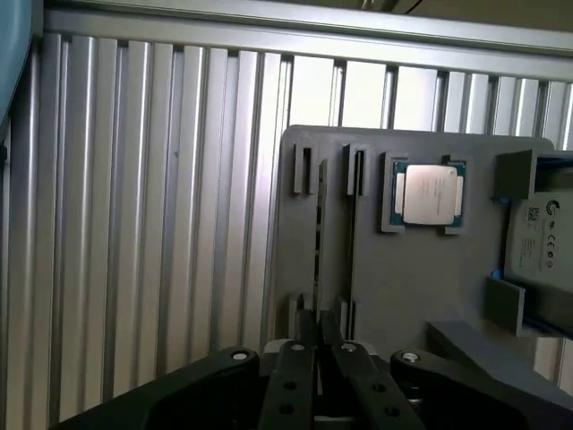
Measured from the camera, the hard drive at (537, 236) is 232 millimetres away.
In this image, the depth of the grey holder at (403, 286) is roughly 266 millimetres.
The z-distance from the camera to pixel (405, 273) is 265 millimetres.
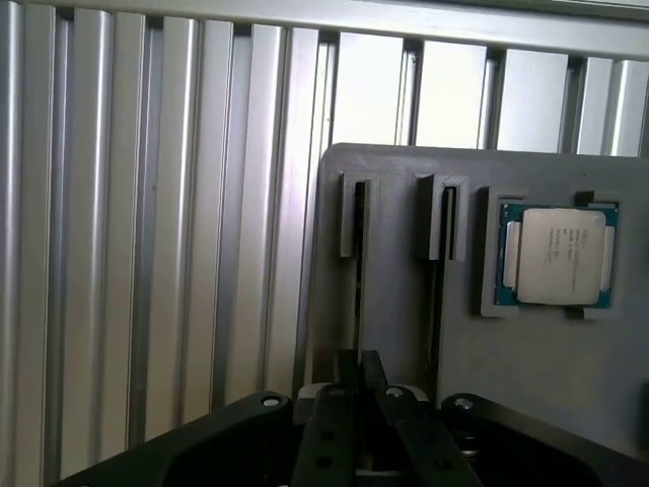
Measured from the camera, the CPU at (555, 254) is 172 millimetres away.
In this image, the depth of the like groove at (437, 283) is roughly 172 millimetres.
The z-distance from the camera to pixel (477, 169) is 182 millimetres.
